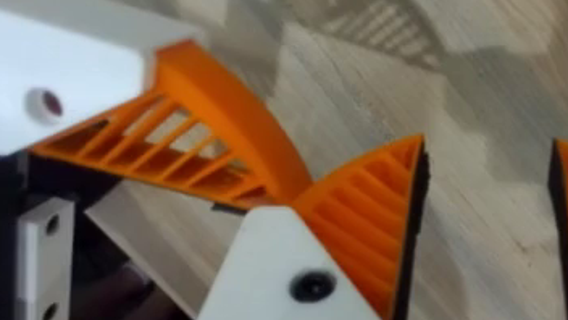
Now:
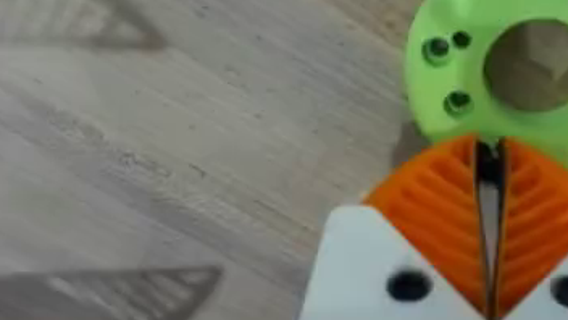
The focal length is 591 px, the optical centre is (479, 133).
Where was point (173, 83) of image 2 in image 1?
[442, 105]
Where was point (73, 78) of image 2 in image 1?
[382, 80]
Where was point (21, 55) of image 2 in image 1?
[357, 56]
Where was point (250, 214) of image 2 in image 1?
[450, 196]
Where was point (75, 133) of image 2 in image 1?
[365, 110]
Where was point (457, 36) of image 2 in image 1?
out of view
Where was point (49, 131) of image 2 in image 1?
[350, 104]
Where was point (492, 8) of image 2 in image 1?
out of view
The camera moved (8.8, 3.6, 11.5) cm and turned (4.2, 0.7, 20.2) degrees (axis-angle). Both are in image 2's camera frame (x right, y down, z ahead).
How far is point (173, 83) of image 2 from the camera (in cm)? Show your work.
Same point in image 1: (442, 105)
Lens distortion: small
Corrected for the turn = (442, 105) rotated by (-4.2, -0.7, -20.2) degrees = (435, 163)
Disparity in x = 435 - 173 = 262 px
Pixels from centre = 435 - 479 = -44 px
Depth = (focal length * move right - pixels from centre * move ahead) / disparity = (591 * 8.8 - (-44) * 11.5) / 262 = (5200.8 - (-506)) / 262 = 5706.8 / 262 = 21.8 cm
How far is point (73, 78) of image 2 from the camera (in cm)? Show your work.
Same point in image 1: (382, 80)
Lens distortion: small
Corrected for the turn = (382, 80) rotated by (-4.2, -0.7, -20.2) degrees = (370, 160)
Disparity in x = 370 - 73 = 297 px
Pixels from centre = 370 - 479 = -109 px
Depth = (focal length * move right - pixels from centre * move ahead) / disparity = (591 * 8.8 - (-109) * 11.5) / 297 = (5200.8 - (-1253.5)) / 297 = 6454.3 / 297 = 21.7 cm
